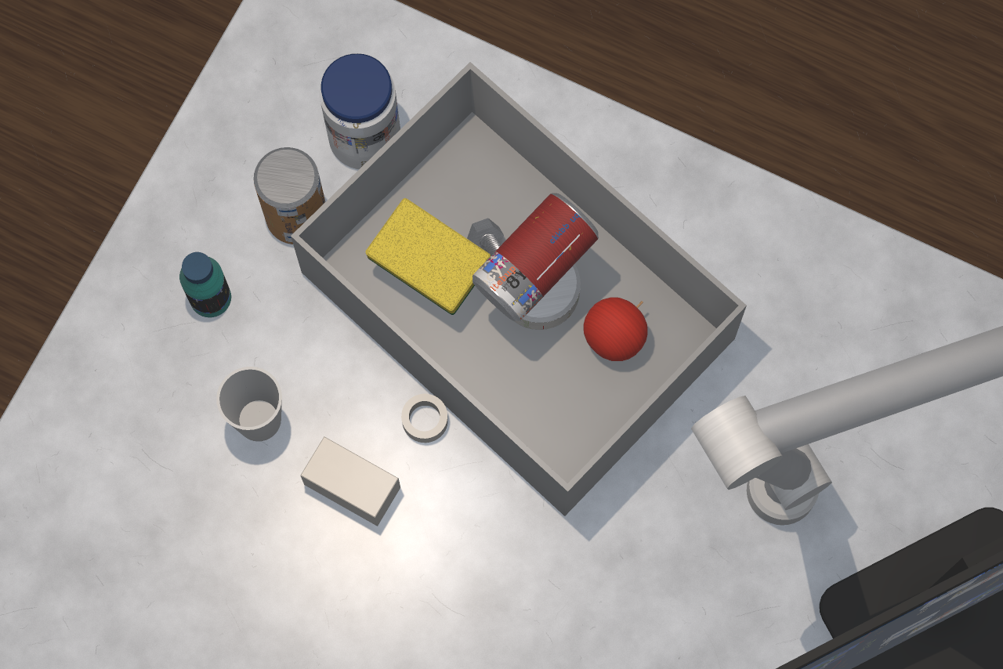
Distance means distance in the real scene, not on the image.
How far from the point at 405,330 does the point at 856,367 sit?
0.471 metres

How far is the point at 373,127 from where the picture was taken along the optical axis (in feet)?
7.350

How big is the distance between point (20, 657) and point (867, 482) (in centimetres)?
87.6

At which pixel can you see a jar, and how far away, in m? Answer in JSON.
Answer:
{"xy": [358, 107], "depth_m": 2.218}

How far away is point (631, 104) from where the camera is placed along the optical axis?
3.137 meters

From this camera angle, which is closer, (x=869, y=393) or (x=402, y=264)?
(x=869, y=393)

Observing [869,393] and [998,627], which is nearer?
[869,393]

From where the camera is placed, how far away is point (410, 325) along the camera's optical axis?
2302 mm

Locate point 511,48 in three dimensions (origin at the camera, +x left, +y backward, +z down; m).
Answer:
(-0.014, -3.162, -0.411)

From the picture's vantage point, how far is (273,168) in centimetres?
222.5

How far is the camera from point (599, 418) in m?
2.273

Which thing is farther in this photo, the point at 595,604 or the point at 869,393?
the point at 595,604

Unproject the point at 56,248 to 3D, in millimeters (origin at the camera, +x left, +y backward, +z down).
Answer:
(622, -3079, -120)

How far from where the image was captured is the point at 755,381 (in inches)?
90.05

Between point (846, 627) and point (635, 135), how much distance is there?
1.865 ft

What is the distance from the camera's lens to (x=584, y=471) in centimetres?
213.8

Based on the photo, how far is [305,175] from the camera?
222.3 centimetres

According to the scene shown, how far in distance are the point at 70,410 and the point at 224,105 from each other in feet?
1.212
